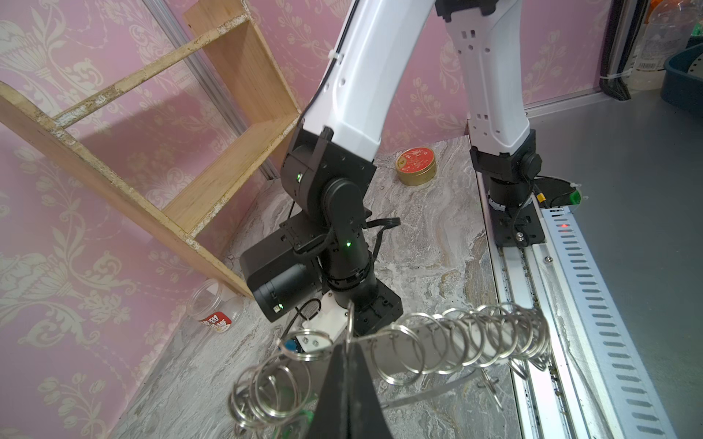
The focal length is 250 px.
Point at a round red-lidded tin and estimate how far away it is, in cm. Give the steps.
Location: (416, 165)
Endpoints: (396, 171), (435, 161)
Span in pixels = sqrt((435 - 396)^2 + (171 - 161)^2) = 40 px
True span: about 9.5 cm
Depth = focal length * true span / span in pixels = 250 * 9.5 / 40 = 59.4 cm
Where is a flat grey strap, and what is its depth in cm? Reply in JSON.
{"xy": [429, 391], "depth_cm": 33.6}
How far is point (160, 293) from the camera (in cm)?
61.9
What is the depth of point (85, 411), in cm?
48.3
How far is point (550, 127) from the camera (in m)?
0.559
